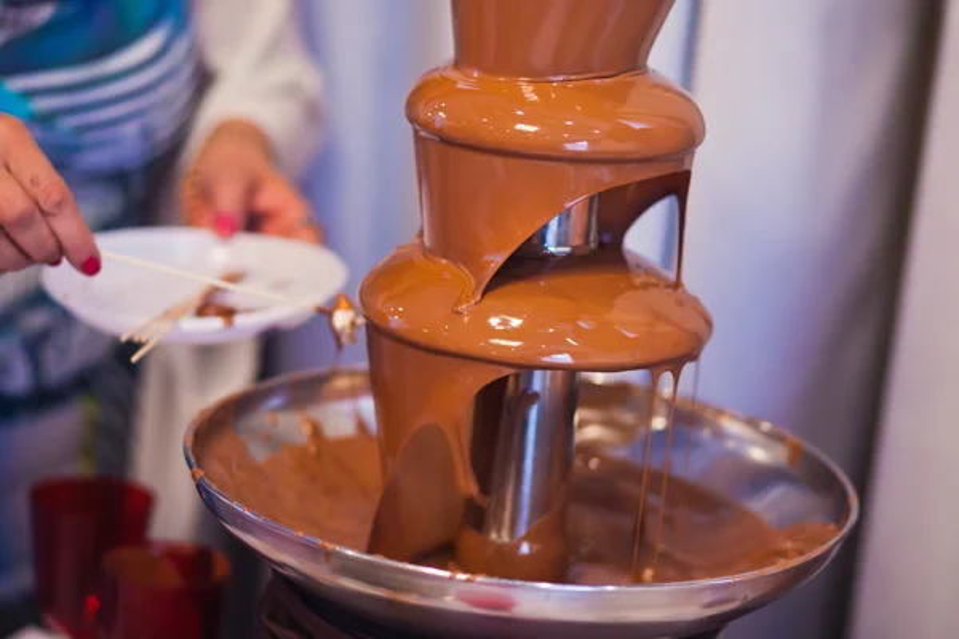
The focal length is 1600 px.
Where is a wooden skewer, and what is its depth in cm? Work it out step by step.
Pixel: (213, 281)
Edge pixels: (101, 253), (331, 312)
Span in pixels = √((331 - 101)² + (312 - 253)²) = 237 px
Real span ≈ 12.6 cm
Depth = focal length × real span / span in pixels = 1600 × 12.6 / 237 = 85.1 cm
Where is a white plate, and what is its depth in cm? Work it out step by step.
Pixel: (208, 259)
Edge pixels: (45, 288), (346, 278)
Span in pixels = √((346 - 45)² + (288 - 278)²) = 301 px
Real span ≈ 18.8 cm
Depth = focal length × real span / span in pixels = 1600 × 18.8 / 301 = 99.9 cm
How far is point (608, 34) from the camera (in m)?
0.73
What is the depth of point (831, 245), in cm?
103.9
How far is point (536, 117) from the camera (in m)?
0.72
